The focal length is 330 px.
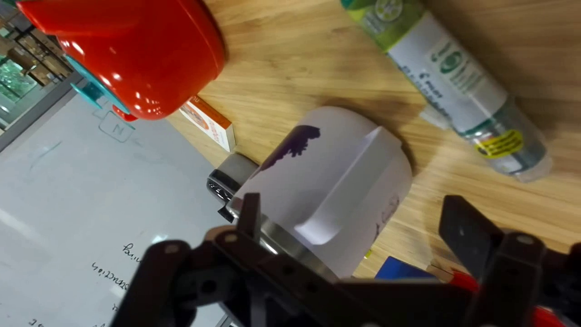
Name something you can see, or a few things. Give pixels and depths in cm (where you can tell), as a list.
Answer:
- mug (327, 181)
- green-labelled tube (454, 81): 12.3 cm

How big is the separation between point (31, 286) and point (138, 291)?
1345mm

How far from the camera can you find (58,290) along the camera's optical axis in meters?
1.132

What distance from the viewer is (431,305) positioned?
88 millimetres

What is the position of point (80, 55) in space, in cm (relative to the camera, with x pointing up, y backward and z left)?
(7.0, -21.4, 13.5)

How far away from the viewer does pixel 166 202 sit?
1275mm

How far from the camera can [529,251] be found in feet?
0.357

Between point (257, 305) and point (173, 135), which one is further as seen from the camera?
point (173, 135)

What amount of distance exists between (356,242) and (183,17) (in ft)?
0.608

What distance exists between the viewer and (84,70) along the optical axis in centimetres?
22.8

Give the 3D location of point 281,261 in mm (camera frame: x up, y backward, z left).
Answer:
(-28, -95, 3)

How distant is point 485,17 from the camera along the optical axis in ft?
0.384

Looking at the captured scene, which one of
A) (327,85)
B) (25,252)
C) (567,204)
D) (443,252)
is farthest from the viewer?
(25,252)

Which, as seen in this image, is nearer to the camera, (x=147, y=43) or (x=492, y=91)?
(x=492, y=91)

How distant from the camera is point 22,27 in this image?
422.1 cm

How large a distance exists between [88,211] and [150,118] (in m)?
1.081

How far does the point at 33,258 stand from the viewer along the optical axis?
109.1cm

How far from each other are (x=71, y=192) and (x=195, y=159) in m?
0.424
